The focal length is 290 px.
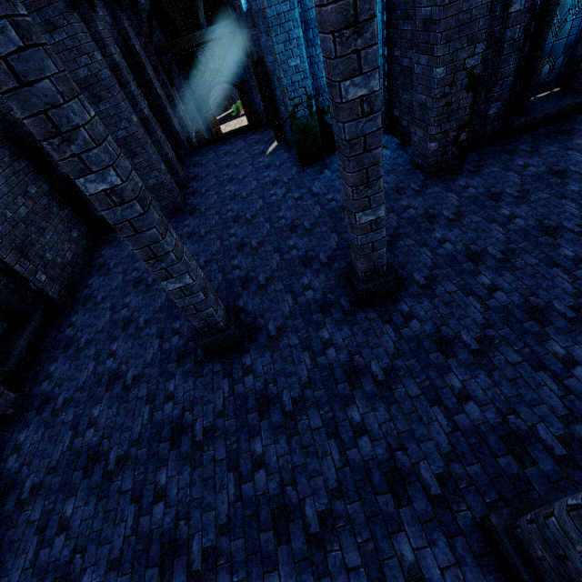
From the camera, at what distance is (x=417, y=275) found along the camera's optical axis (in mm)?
5660

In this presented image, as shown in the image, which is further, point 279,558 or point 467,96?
point 467,96

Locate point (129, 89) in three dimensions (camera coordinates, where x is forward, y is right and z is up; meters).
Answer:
(9.26, -5.14, 6.41)

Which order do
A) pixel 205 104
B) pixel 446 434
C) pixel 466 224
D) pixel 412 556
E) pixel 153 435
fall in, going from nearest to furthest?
1. pixel 412 556
2. pixel 446 434
3. pixel 153 435
4. pixel 466 224
5. pixel 205 104

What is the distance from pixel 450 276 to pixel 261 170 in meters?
8.09

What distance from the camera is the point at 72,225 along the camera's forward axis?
9.38 m

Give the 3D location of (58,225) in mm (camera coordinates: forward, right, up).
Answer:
(8805, -7030, 1995)

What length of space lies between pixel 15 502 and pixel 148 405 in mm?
2345

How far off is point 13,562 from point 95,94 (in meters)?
9.80

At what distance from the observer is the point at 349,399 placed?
4387mm

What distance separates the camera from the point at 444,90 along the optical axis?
21.1 feet

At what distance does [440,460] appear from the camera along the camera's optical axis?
3.60 meters

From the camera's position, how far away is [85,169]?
10.2 feet

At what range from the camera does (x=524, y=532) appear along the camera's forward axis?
248 cm

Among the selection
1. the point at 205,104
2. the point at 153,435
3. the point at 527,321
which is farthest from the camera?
the point at 205,104

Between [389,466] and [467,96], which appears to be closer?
[389,466]

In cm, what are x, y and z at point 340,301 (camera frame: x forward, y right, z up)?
(571, 97, -21)

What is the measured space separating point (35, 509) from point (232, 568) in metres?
3.41

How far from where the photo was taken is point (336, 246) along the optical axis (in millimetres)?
6848

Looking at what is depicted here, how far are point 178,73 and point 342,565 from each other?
25262 mm

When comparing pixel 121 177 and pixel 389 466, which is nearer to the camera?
pixel 121 177

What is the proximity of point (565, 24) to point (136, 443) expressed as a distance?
41.7 feet

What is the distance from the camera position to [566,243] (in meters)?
5.28
